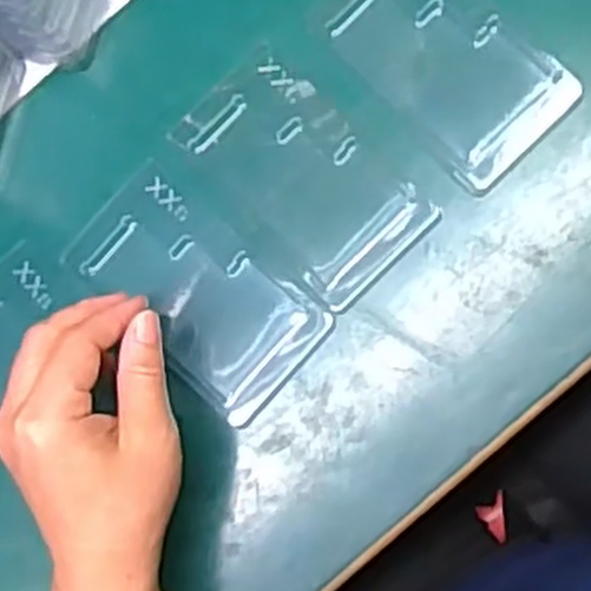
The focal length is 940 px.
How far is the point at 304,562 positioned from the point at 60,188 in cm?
22.7

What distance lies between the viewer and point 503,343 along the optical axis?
457 millimetres

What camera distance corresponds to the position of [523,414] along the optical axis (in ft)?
1.479

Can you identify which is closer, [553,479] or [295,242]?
[295,242]

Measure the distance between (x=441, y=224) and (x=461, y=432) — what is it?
0.337 ft

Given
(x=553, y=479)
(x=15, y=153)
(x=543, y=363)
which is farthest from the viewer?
(x=553, y=479)

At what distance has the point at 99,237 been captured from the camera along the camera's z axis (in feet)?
1.592

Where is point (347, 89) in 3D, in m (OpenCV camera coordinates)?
(0.026, -0.104, 0.480)

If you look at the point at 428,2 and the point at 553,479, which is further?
the point at 553,479

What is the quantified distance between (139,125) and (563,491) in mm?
335

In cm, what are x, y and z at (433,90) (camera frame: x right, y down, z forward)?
(6.9, -10.2, 47.3)

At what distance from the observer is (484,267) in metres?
0.462

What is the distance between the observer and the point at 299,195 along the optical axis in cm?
48.0

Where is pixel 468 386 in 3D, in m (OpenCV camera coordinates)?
(0.085, 0.044, 0.458)

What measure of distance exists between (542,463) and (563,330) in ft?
0.576

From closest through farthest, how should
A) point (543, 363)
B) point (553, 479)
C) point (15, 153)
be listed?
point (543, 363) < point (15, 153) < point (553, 479)

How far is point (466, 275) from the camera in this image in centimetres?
46.3

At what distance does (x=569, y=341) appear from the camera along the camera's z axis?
1.488ft

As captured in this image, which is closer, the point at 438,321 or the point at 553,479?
the point at 438,321

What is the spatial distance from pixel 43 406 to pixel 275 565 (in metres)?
0.148

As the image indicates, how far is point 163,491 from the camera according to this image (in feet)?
1.294

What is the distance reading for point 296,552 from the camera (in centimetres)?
45.8

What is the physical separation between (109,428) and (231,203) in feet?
0.465
